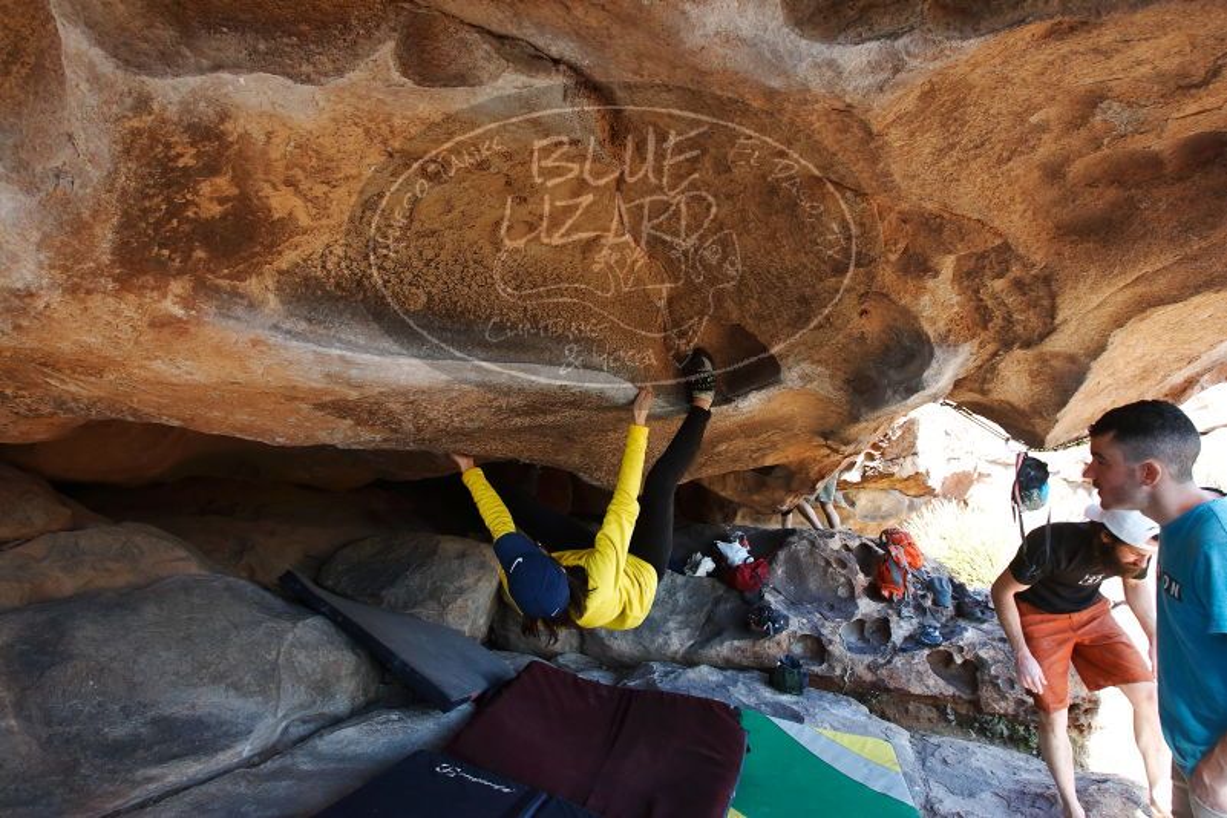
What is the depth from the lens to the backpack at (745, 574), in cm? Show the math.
Edge pixels: (725, 576), (769, 576)
Physical size across the view ≈ 28.0 cm
Apparent size = 769 - 725 = 44 px
Focal length ≈ 740 px
Depth = focal length * physical size / apparent size = 740 * 28.0 / 44 = 470.9 cm
